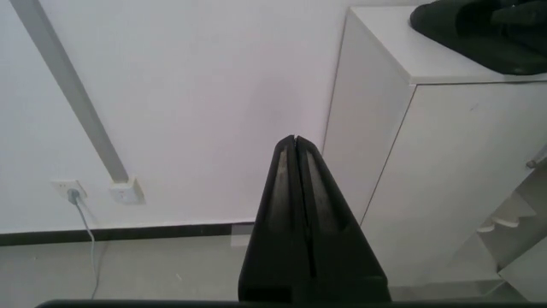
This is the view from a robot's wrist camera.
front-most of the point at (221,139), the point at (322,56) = The point at (322,56)
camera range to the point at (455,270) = 64.4 cm
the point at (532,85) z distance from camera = 26.9 cm
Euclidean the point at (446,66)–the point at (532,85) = 8.6 cm
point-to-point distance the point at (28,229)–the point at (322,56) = 85.8 cm
